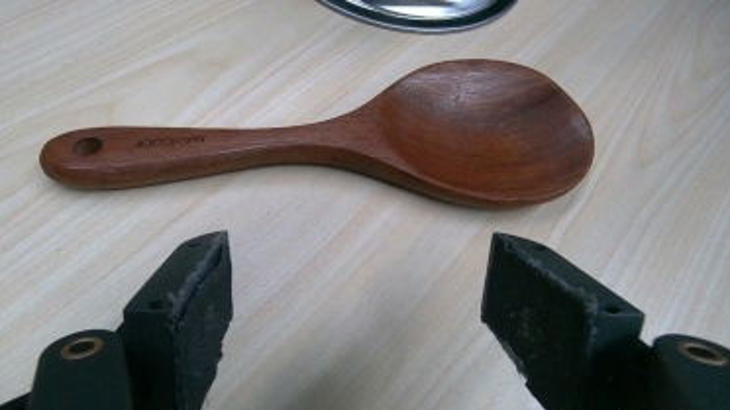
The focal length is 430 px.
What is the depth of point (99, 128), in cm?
15.6
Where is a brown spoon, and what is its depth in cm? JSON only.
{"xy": [473, 134], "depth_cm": 18.2}
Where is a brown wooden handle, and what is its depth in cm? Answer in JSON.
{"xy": [97, 157], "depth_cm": 15.0}
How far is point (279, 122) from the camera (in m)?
0.182
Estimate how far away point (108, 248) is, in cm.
14.9
